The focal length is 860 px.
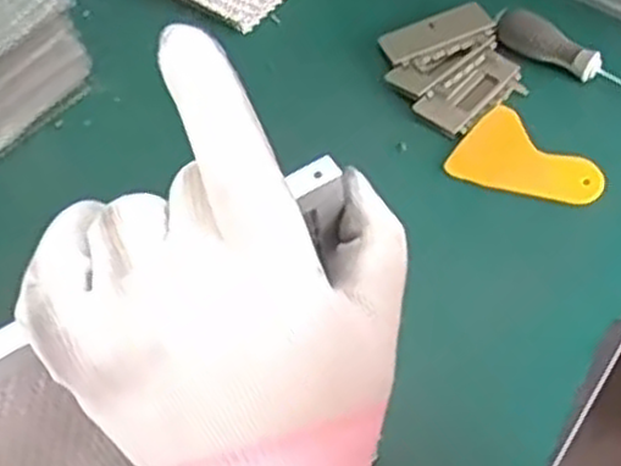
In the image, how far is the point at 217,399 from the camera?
256 millimetres

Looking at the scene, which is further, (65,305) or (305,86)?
(305,86)

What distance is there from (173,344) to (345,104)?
426 millimetres

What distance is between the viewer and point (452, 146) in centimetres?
61.4

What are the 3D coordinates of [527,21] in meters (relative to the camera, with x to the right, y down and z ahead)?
(0.165, -0.162, 0.644)

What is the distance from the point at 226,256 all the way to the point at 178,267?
14 mm

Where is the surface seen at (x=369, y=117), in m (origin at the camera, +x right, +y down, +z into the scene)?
(0.044, -0.086, 0.639)

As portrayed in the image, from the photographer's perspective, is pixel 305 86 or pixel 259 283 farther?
pixel 305 86

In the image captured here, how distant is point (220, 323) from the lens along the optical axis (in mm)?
252

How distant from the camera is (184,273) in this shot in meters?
0.25

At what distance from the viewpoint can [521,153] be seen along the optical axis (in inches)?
23.44

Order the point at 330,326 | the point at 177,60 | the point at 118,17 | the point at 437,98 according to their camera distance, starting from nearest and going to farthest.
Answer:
the point at 177,60 < the point at 330,326 < the point at 437,98 < the point at 118,17

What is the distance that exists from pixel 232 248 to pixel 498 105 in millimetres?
412

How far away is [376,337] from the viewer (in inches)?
11.14

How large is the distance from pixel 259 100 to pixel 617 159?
0.27 meters

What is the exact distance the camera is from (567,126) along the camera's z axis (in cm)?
61.8

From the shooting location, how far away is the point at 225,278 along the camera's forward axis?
251 millimetres

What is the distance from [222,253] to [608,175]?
0.42 m

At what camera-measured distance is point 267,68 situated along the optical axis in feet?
2.21

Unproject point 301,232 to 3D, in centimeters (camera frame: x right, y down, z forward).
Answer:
(-0.2, 0.0, 25.7)

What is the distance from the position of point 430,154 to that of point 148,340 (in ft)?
1.29

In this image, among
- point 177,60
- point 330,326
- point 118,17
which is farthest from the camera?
point 118,17
